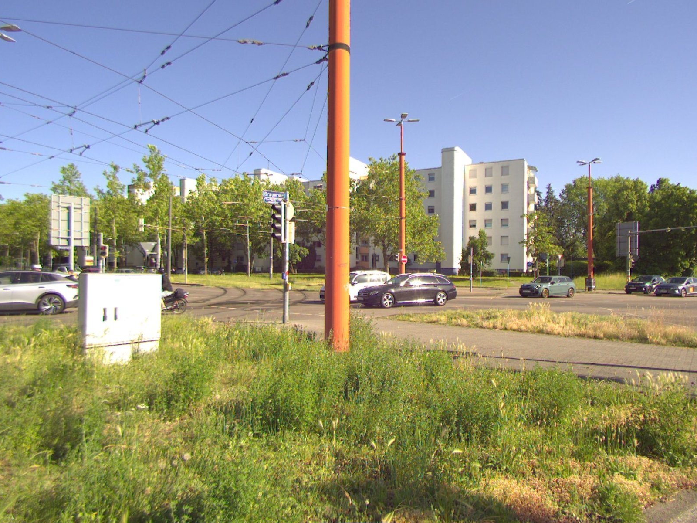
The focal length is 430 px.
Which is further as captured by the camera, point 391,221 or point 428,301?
point 391,221

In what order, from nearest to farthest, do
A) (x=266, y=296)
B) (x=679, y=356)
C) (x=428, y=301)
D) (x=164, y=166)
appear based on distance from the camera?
(x=679, y=356) → (x=428, y=301) → (x=266, y=296) → (x=164, y=166)

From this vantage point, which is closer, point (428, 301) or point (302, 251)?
point (428, 301)

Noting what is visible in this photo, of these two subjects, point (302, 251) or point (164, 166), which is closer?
point (164, 166)

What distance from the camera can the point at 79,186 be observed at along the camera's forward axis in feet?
186

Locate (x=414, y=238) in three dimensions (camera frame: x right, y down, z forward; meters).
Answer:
(8.27, -2.71, 53.15)

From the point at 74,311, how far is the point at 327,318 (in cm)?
395

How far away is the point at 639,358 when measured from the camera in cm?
726

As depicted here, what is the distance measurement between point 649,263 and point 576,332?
57.6 metres

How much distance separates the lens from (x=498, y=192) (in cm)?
7043

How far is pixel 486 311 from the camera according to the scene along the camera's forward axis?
520 inches

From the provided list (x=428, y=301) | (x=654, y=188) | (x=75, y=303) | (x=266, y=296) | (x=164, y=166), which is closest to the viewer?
(x=75, y=303)

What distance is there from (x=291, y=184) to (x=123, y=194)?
23.2 meters

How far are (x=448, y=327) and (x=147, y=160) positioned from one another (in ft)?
142

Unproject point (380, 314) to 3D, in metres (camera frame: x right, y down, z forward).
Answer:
(1.09, 1.69, 14.11)

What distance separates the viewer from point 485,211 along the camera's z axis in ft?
234

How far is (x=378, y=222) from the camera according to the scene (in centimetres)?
5102

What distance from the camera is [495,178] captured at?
2785 inches

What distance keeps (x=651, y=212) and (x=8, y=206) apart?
3535 inches

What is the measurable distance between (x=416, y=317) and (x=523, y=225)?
63.7 m

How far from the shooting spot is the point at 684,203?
56513mm

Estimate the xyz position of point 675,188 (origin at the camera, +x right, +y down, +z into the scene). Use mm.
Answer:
(44342, -9456, 56867)

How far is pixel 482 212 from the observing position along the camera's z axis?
71.6 m
